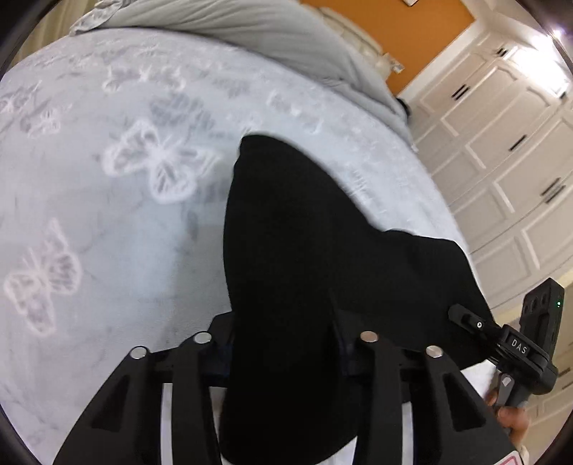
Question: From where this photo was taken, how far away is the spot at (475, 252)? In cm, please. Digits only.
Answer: 111.8

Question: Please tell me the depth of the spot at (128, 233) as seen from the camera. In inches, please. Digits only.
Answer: 5.0

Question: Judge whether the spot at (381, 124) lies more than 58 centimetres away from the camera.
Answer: yes

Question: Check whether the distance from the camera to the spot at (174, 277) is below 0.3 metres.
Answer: yes

